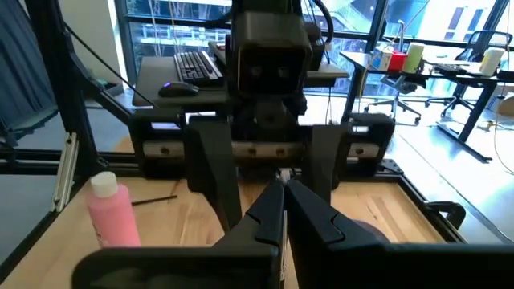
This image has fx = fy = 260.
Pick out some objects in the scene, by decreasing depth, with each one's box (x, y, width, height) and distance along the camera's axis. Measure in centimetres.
office chair: [425, 31, 87, 86], 339.7 cm
office chair: [364, 20, 57, 104], 306.9 cm
black desk: [340, 52, 174, 110], 226.9 cm
black keyboard: [434, 63, 33, 12], 217.4 cm
red box: [388, 51, 19, 20], 204.0 cm
cardboard box: [372, 47, 21, 24], 202.4 cm
black desk: [133, 57, 216, 55], 102.2 cm
black keyboard: [174, 51, 49, 36], 102.2 cm
black computer mouse: [158, 82, 41, 16], 84.0 cm
pink bottle: [86, 172, 55, 75], 32.1 cm

